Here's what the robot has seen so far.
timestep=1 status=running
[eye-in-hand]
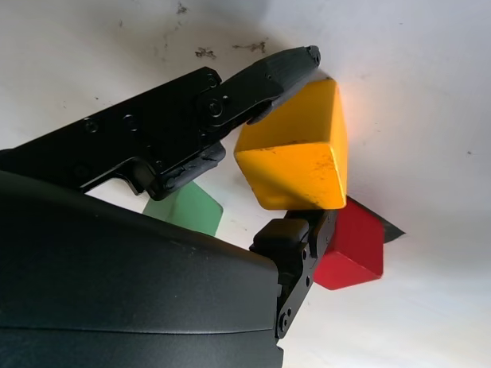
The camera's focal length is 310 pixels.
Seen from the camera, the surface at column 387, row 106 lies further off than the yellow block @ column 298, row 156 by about 2.4 centimeters.
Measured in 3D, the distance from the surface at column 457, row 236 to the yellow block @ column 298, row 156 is 17.0 centimeters.
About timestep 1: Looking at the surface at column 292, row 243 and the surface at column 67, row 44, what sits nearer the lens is the surface at column 292, row 243.
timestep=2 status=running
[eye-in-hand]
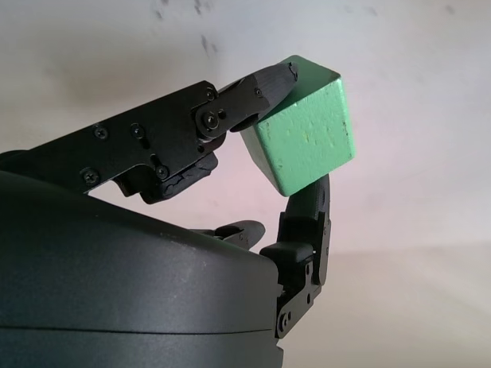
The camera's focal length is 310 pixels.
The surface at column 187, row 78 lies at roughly 22.4 centimeters from the camera.
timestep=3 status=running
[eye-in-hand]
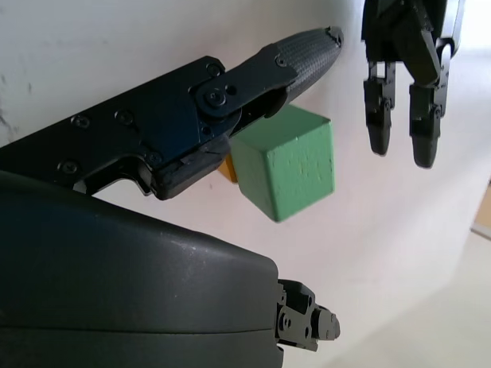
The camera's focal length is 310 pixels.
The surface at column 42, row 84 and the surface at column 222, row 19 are 14.5 centimeters apart.
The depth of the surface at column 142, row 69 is 24.5 centimeters.
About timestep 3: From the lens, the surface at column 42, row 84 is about 21.9 centimeters away.
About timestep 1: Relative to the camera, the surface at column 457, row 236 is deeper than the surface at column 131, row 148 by 15.0 centimeters.
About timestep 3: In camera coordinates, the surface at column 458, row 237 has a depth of 68.2 centimeters.
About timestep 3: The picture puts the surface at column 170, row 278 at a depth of 6.4 centimeters.
